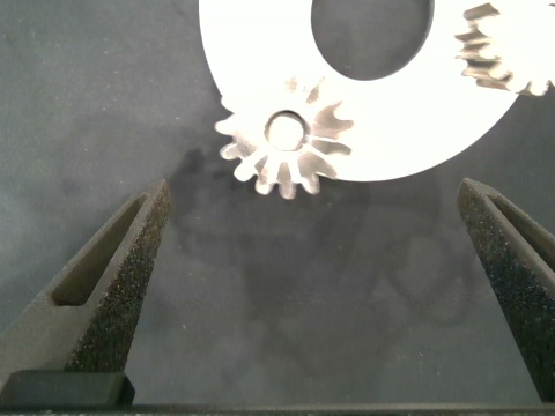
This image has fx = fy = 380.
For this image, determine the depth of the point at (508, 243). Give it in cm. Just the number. 9.6
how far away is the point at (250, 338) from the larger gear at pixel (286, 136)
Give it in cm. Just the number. 13.3
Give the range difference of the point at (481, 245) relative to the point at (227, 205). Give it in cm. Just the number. -8.0
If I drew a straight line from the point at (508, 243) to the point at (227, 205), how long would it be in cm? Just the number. 12.8
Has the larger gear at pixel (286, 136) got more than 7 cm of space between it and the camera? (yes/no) yes
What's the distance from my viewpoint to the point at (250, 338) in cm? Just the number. 21.9
